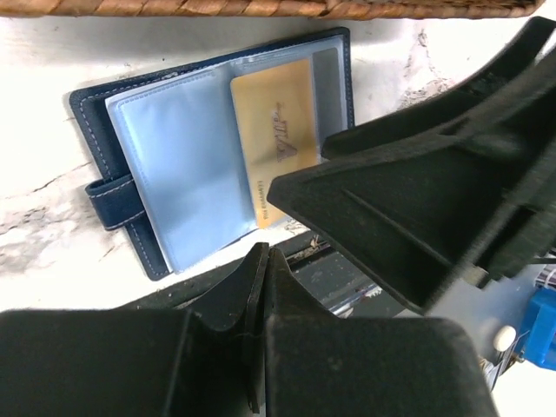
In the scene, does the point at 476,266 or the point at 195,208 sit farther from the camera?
the point at 195,208

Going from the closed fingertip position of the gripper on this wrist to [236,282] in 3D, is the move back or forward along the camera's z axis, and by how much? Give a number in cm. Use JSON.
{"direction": "back", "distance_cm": 5.0}

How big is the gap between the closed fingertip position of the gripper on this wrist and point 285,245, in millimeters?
101

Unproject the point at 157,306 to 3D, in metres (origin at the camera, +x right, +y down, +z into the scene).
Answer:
(-0.073, 0.056, 0.202)

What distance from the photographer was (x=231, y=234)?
19.9 cm

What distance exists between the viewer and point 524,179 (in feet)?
0.307

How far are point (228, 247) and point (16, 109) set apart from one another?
0.122 m

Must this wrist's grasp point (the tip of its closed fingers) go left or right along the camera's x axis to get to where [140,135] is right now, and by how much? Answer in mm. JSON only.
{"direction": "left", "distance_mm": 54}

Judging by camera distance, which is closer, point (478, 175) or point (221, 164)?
point (478, 175)

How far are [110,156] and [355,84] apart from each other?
15.8 cm

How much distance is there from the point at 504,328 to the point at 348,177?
69.2cm

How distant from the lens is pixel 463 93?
6.54 inches

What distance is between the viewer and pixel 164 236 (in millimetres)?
169

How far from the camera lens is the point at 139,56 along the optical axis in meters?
0.148

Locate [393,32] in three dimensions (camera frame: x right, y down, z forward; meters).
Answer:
(0.077, -0.122, 0.228)

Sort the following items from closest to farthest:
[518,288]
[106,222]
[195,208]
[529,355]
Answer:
[106,222] < [195,208] < [518,288] < [529,355]

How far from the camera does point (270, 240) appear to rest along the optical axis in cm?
23.3

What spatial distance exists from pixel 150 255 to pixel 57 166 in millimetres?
62

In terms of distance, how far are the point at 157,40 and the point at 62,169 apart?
7.1 cm

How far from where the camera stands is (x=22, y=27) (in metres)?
0.124

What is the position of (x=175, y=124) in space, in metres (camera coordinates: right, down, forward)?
(-0.048, -0.040, 0.155)

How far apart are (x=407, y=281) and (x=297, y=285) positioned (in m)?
0.054

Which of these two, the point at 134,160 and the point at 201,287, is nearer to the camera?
the point at 134,160

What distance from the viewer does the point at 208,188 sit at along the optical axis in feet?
0.581

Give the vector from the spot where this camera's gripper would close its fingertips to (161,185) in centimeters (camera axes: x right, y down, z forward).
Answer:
(-4.9, -3.1, 1.0)

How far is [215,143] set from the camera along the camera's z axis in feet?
0.564

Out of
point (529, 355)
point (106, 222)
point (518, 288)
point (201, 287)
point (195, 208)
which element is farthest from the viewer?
point (529, 355)
